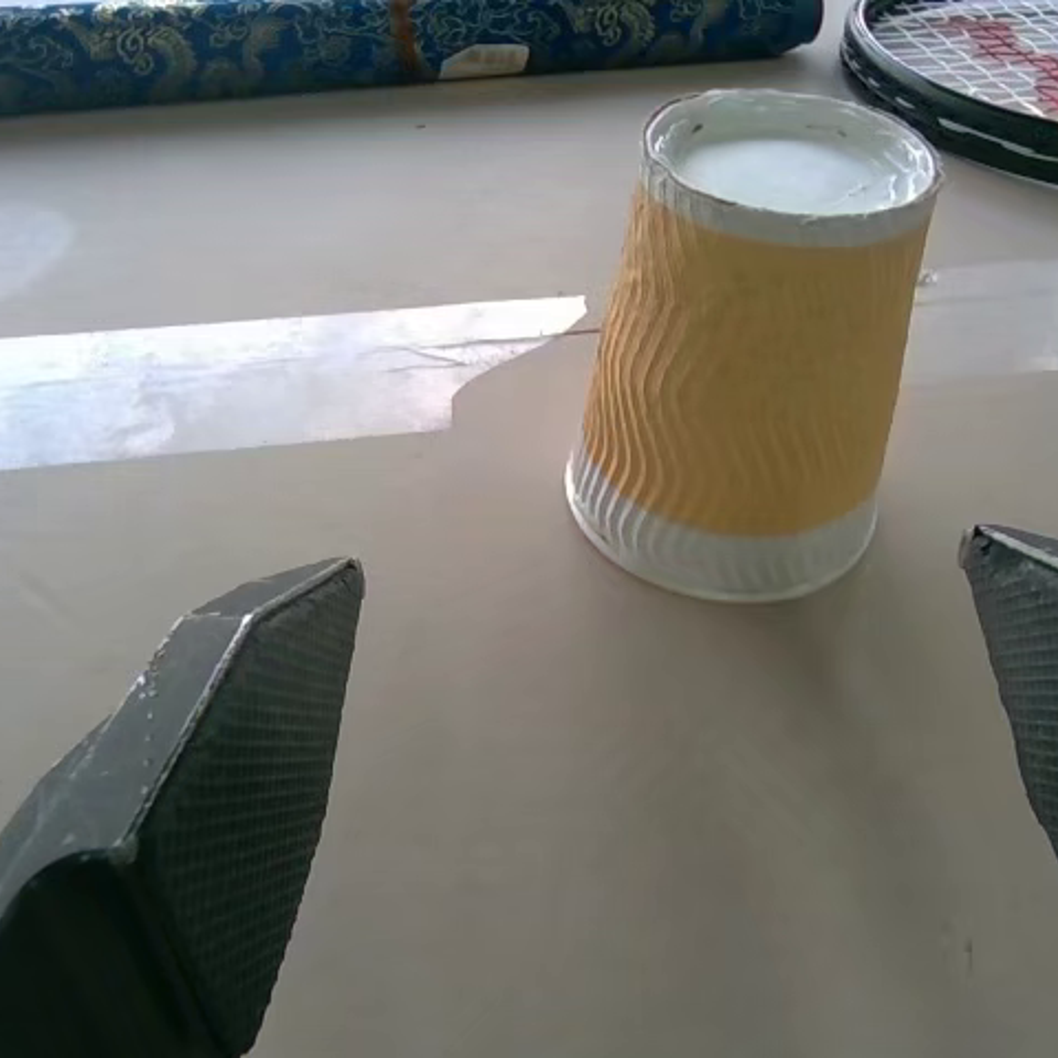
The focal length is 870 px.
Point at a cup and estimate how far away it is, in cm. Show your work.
Position in the image: (743, 395)
Endpoints: (701, 597), (798, 94)
Span in pixels = √((798 - 701)² + (597 - 94)²) = 512 px
Real span ≈ 9.7 cm
Depth = focal length · real span / span in pixels = 870 · 9.7 / 512 = 16.5 cm
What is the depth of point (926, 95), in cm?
32.8
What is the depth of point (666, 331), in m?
0.152
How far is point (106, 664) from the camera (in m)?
0.163
